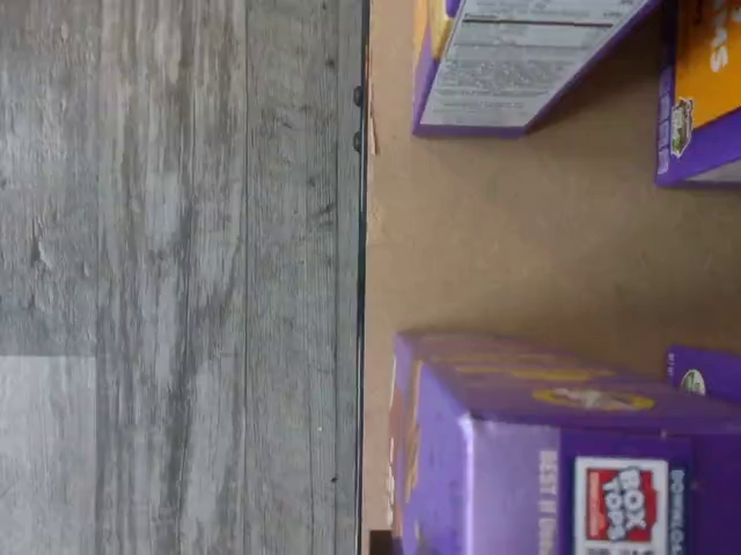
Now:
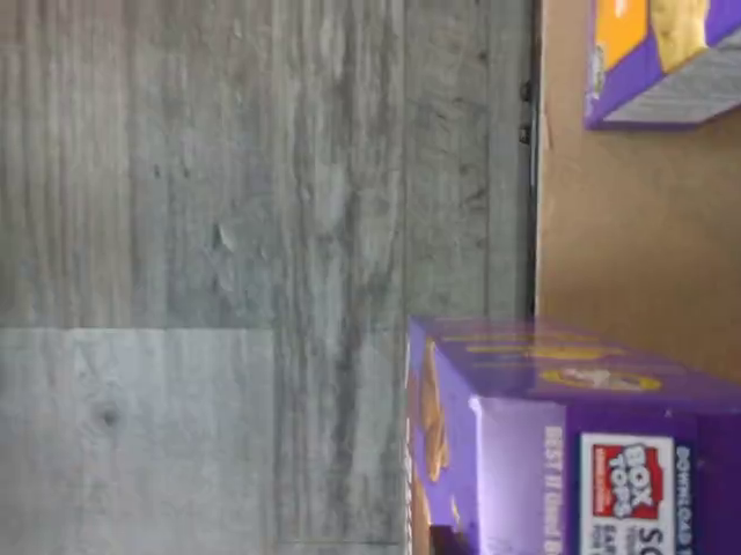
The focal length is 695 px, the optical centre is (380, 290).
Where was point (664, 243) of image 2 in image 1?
[498, 259]
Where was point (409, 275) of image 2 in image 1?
[251, 296]
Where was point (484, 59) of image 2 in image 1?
[332, 65]
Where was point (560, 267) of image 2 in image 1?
[390, 284]
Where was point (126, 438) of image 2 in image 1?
out of view
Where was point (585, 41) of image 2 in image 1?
[412, 41]
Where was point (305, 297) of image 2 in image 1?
[134, 320]
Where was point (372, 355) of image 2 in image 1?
[209, 384]
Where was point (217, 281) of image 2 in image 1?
[34, 302]
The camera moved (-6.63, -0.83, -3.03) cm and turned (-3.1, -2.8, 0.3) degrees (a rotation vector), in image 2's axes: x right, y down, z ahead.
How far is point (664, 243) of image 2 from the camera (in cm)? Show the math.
In image 1: (498, 259)
Lens distortion: small
With the camera's turn undone = (498, 259) rotated by (3.1, 2.8, -0.3) degrees = (534, 220)
Shift in x = 534 - 664 = -130 px
Pixels from centre = 534 - 380 = 154 px
Depth = (focal length · move right - pixels from centre · move ahead) / shift = (695 · (-6.63) - 154 · (-3.03)) / (-130) = (-4607.85 - (-466.62)) / (-130) = -4141.23 / (-130) = 31.9 cm
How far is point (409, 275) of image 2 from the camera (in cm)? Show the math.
In image 1: (251, 296)
Lens distortion: small
With the camera's turn undone = (251, 296) rotated by (3.1, 2.8, -0.3) degrees = (286, 259)
Shift in x = 286 - 409 = -123 px
Pixels from centre = 286 - 380 = -94 px
Depth = (focal length · move right - pixels from centre · move ahead) / shift = (695 · (-6.63) - (-94) · (-3.03)) / (-123) = (-4607.85 - 284.82) / (-123) = -4892.67 / (-123) = 39.8 cm
